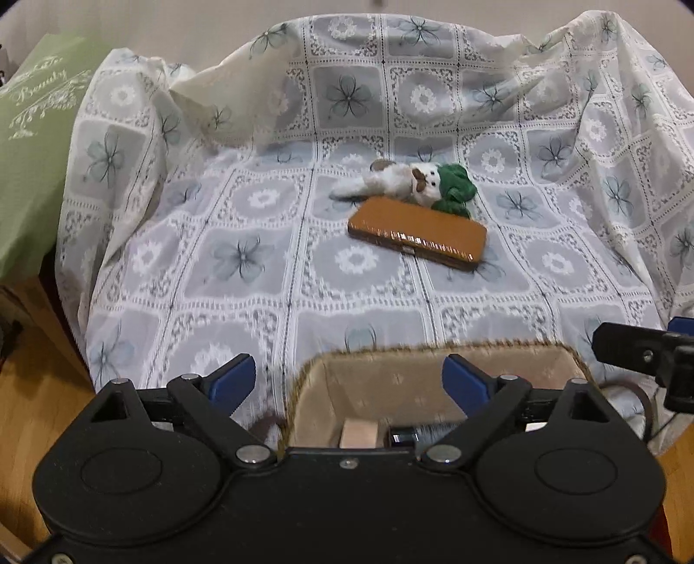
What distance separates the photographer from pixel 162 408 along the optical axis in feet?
0.25

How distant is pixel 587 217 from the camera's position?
1.326 ft

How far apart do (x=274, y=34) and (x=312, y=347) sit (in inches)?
17.82

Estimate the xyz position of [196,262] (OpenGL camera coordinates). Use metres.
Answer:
(-0.163, 0.021, -0.317)

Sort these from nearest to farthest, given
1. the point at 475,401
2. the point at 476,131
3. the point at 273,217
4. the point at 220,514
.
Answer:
the point at 220,514 < the point at 475,401 < the point at 273,217 < the point at 476,131

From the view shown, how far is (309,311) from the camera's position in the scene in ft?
0.90

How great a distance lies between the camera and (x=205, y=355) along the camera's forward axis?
0.25 meters

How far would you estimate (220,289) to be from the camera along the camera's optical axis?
0.959 feet

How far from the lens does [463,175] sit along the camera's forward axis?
1.221 feet

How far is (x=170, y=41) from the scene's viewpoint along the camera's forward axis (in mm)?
390

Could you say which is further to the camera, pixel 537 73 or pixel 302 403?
pixel 537 73

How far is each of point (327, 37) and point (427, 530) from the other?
0.55m

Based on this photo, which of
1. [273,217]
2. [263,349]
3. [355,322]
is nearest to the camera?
[263,349]

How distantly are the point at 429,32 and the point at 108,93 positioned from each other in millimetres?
490

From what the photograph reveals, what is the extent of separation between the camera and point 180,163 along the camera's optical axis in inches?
18.48

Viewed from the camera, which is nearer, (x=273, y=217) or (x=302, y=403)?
(x=302, y=403)

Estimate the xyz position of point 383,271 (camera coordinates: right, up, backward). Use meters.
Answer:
(0.032, 0.010, -0.313)

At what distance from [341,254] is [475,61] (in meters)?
0.40

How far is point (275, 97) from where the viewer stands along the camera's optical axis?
0.46 metres

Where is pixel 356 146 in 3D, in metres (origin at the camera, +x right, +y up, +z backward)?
(0.012, 0.231, -0.521)

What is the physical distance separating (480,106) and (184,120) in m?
0.50

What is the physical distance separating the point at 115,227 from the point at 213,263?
163mm

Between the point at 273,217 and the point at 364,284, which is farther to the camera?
the point at 273,217
